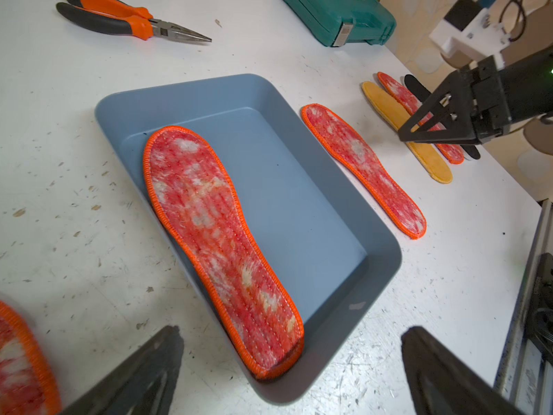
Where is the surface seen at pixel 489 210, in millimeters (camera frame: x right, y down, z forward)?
(386, 6, 388)

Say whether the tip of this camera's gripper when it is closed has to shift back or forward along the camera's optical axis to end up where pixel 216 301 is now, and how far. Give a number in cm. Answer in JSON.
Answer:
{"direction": "forward", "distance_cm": 9.4}

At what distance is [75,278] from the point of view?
18.0 centimetres

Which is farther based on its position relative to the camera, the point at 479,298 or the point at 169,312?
the point at 479,298

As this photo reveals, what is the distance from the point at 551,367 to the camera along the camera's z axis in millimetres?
269

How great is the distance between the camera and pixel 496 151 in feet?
1.758

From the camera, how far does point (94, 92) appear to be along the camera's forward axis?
25.5cm

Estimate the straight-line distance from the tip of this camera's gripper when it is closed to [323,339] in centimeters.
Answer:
11.7

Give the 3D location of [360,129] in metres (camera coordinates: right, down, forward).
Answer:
(0.142, -0.121, 0.376)

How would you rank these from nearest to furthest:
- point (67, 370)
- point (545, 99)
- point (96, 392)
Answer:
point (96, 392) → point (67, 370) → point (545, 99)

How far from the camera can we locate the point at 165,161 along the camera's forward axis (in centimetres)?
23.0

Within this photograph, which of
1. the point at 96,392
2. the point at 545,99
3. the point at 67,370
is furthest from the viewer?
the point at 545,99

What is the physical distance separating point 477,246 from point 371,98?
296 millimetres

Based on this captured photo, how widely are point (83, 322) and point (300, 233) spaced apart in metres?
0.183

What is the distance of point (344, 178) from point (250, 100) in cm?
15.7

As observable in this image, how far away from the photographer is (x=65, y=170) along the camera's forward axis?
212 mm

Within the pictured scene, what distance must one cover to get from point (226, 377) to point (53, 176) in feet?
0.683

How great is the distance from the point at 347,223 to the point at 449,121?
0.168 m

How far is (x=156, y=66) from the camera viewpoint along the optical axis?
11.81 inches

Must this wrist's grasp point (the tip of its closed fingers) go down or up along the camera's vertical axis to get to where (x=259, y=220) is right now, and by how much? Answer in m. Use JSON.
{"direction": "up", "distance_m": 0.038}

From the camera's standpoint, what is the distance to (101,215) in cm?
20.3

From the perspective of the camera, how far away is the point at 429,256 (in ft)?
0.965

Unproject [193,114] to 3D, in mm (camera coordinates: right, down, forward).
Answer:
(-93, -99, 270)

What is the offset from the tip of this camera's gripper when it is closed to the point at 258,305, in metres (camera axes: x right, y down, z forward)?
(-0.022, 0.026, 0.099)

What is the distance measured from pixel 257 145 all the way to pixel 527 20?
629 millimetres

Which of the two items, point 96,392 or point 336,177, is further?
point 336,177
